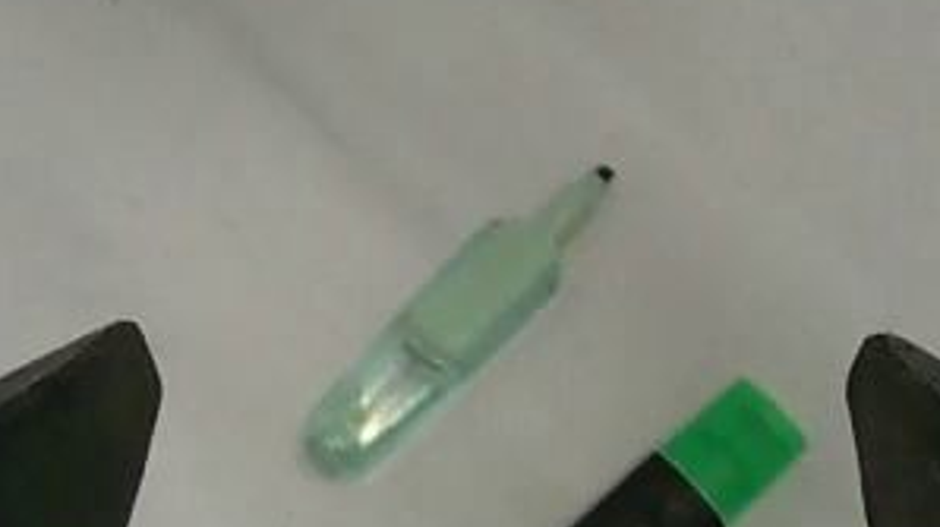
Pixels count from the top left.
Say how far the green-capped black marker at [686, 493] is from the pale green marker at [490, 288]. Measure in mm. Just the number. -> 77
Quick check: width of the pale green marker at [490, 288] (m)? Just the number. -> 0.025
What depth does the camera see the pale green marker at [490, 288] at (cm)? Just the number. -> 34.3
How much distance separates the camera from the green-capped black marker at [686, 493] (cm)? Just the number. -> 31.5
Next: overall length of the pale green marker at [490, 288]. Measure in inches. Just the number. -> 4.6
